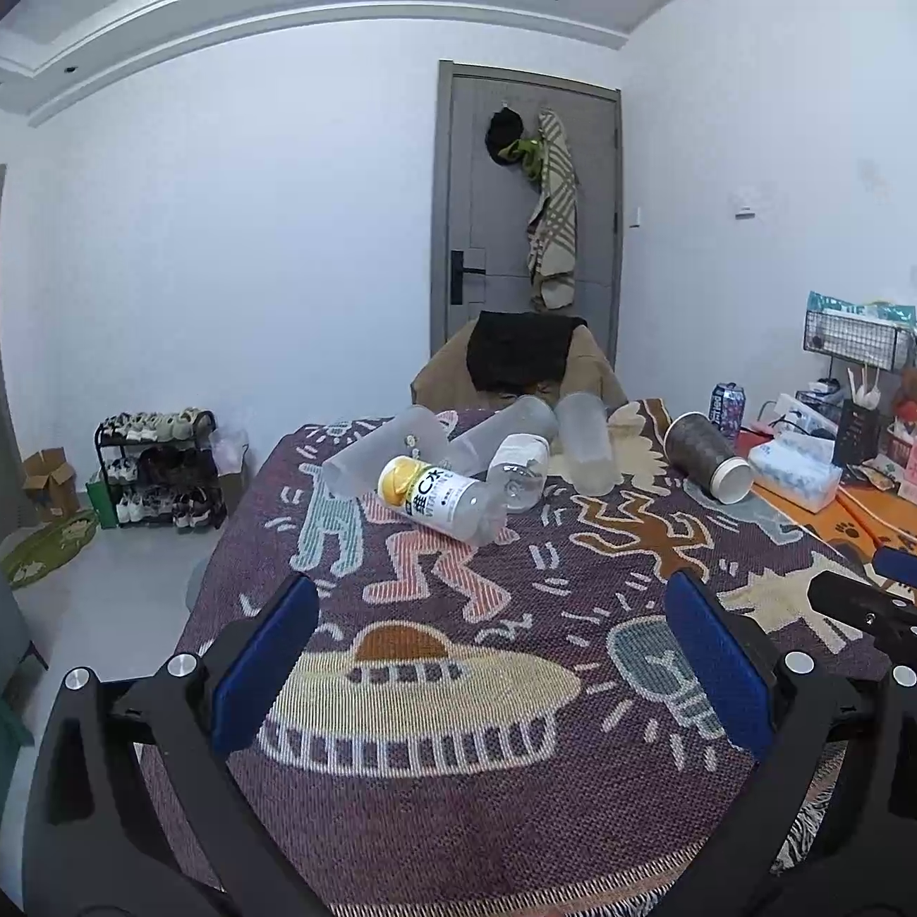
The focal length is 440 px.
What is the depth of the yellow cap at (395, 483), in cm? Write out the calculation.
Physical size ≈ 5.3 cm
Edge pixels: (384, 500), (413, 459)
Apparent size = sqrt((413 - 384)^2 + (500 - 459)^2) = 50 px
Depth = focal length * physical size / apparent size = 440 * 5.3 / 50 = 46.6 cm
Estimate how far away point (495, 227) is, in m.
1.726
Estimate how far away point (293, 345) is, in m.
1.722
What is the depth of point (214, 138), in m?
1.251
